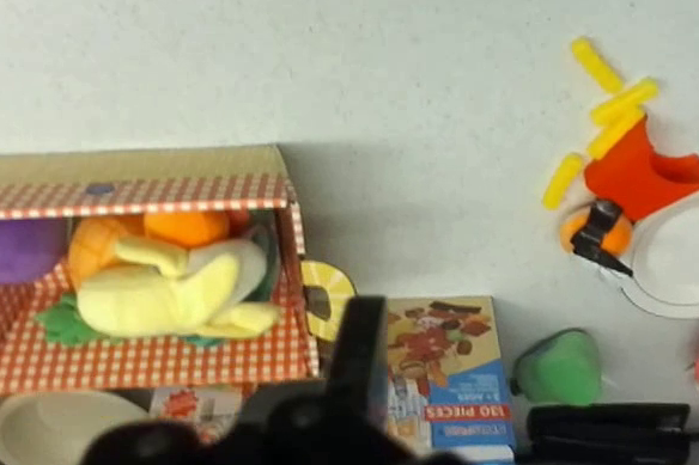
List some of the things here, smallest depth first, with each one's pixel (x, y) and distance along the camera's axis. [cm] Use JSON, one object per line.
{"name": "yellow toy french fry", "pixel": [584, 51], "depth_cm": 62.9}
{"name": "yellow toy french fry", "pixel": [615, 108], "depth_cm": 65.9}
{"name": "yellow toy french fry", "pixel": [571, 164], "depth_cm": 69.3}

